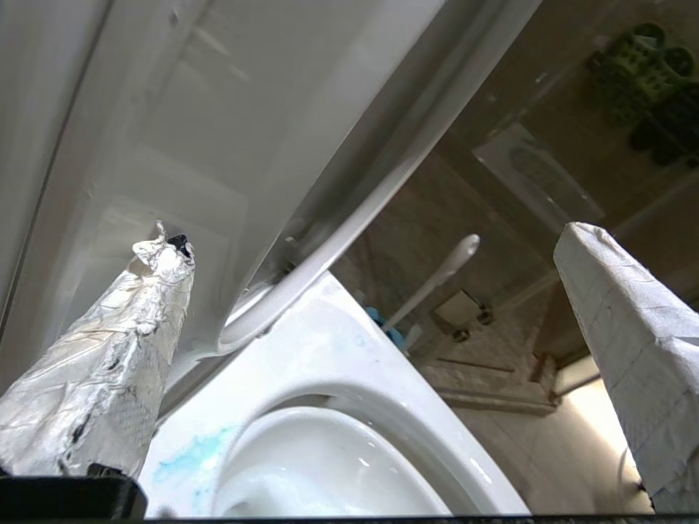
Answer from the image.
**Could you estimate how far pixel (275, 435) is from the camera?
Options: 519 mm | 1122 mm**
519 mm

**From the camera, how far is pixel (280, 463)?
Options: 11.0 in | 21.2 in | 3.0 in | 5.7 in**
21.2 in

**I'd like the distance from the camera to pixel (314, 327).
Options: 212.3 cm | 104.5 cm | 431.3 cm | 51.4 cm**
51.4 cm

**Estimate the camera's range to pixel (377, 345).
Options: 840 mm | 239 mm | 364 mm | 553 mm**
553 mm

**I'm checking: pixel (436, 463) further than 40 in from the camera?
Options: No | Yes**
No

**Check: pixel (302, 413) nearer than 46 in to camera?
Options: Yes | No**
Yes

